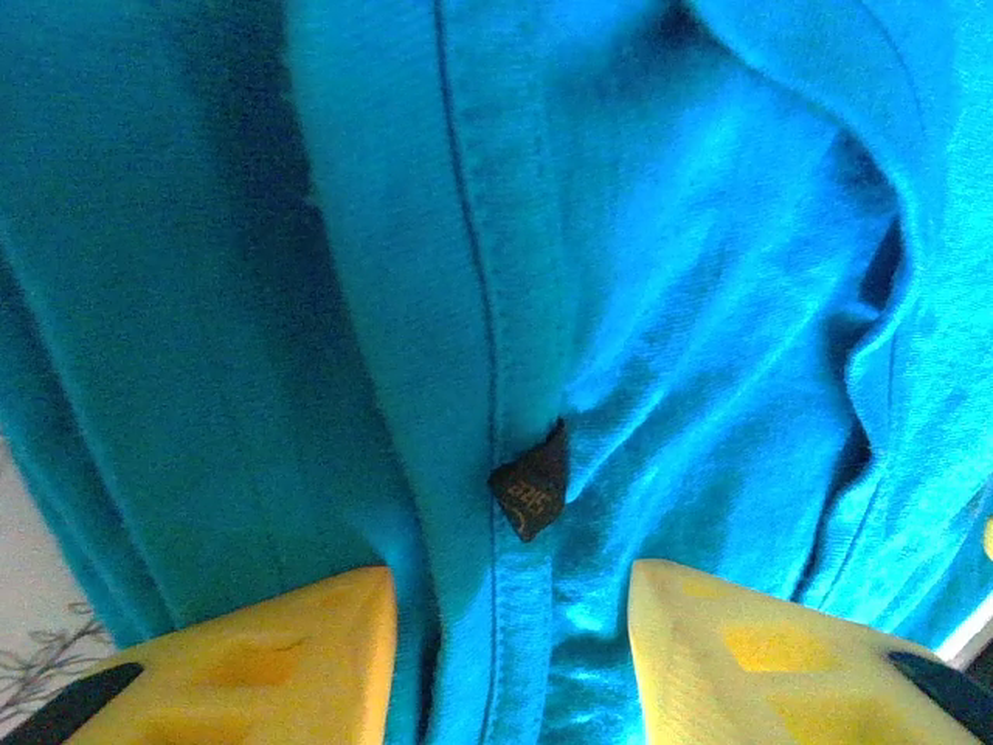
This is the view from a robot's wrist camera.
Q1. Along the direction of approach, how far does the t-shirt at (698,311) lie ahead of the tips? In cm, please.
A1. I'd say 2.2 cm.

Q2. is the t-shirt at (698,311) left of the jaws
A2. no

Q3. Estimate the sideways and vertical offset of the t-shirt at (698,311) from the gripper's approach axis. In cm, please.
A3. It's 3.0 cm right and 3.8 cm up in the gripper's frame.

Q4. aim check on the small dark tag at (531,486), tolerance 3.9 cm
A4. yes

